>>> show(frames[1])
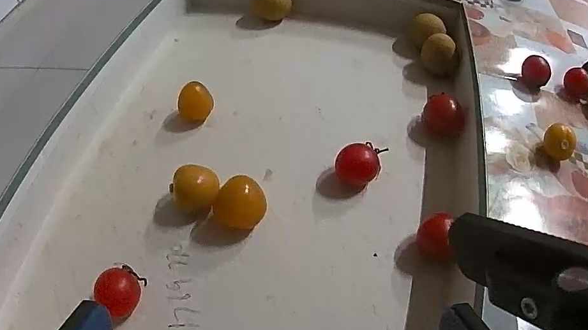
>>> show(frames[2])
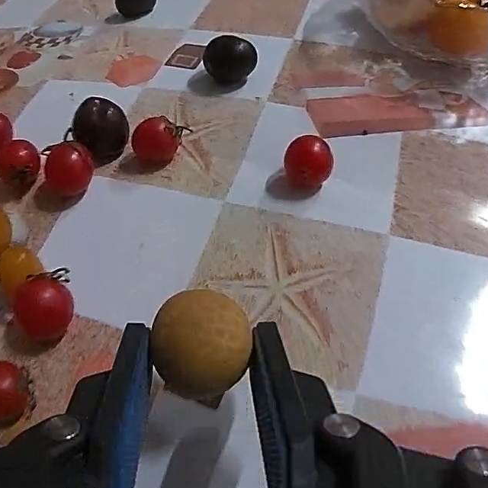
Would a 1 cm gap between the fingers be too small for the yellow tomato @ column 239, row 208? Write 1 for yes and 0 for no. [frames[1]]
1
